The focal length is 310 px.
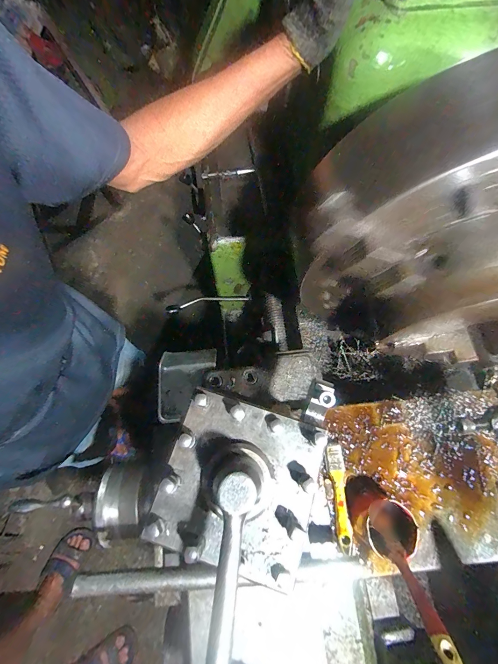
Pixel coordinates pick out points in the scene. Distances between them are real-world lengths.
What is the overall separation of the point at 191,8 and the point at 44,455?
2073 mm

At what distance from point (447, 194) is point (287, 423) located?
0.823 ft

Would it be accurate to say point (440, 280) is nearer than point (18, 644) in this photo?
Yes

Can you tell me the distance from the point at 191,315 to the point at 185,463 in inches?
46.92

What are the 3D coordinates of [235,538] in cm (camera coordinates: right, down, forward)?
(-1.0, 14.2, 21.9)

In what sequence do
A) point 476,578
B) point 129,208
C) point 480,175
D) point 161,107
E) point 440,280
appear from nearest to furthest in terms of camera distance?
point 480,175, point 440,280, point 161,107, point 476,578, point 129,208

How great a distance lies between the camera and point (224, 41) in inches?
29.16

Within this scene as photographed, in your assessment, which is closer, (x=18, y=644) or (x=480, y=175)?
(x=480, y=175)

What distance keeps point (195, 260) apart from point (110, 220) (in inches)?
18.59

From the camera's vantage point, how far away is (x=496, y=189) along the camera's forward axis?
0.263m

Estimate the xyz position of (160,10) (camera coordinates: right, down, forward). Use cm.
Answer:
(-45.7, -165.6, 154.2)

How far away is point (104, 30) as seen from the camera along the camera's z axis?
152.2 centimetres

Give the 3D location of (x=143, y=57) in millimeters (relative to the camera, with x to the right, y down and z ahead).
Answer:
(-587, -1524, 1665)

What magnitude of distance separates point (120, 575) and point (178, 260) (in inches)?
54.01

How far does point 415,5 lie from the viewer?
315 mm

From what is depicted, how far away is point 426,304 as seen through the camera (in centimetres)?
31.6

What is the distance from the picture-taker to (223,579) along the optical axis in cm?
20.8

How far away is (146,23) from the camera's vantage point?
1580 millimetres

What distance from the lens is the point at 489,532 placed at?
1.381ft

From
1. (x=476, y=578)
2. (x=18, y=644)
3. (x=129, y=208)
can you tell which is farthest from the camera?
(x=129, y=208)

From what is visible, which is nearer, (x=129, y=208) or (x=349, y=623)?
(x=349, y=623)

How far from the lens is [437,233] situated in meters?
0.311

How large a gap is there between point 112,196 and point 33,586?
1.605m
